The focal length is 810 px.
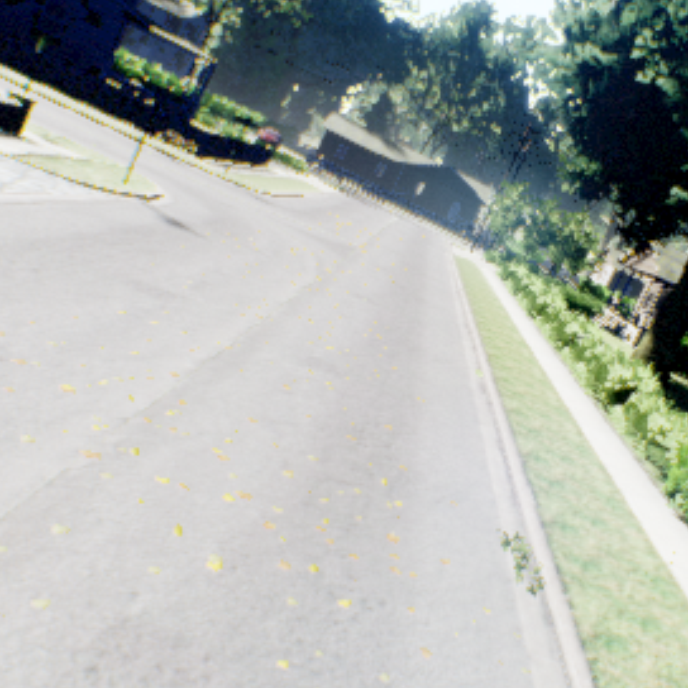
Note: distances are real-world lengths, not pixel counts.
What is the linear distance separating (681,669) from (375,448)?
4.41 m

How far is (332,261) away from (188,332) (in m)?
13.3

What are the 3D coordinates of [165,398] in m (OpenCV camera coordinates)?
(-1.76, 0.56, 9.06)

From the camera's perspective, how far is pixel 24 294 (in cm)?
1040

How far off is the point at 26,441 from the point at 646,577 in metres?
6.79

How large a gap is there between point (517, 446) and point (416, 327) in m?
7.66

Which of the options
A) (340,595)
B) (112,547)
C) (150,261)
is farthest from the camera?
(150,261)

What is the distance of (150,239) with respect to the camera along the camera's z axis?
16.5 m

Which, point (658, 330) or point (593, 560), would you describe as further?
point (658, 330)

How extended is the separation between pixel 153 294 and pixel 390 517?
19.6ft

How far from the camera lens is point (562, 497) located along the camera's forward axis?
11.1m

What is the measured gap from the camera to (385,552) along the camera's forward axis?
24.9ft

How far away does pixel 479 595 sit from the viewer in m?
7.47

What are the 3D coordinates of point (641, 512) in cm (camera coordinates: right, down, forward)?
(467, 264, 1202)

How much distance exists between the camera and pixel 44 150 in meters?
20.6

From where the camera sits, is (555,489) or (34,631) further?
(555,489)

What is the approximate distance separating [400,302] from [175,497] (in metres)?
16.3

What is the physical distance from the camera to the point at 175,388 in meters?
9.46

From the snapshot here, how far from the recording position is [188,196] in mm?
24510

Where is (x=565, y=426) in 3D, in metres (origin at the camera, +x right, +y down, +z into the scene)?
(4.50, 1.66, 15.76)

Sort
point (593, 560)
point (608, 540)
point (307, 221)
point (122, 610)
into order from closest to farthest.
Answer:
1. point (122, 610)
2. point (593, 560)
3. point (608, 540)
4. point (307, 221)

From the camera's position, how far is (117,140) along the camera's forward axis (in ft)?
99.3

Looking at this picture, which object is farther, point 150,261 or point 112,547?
point 150,261
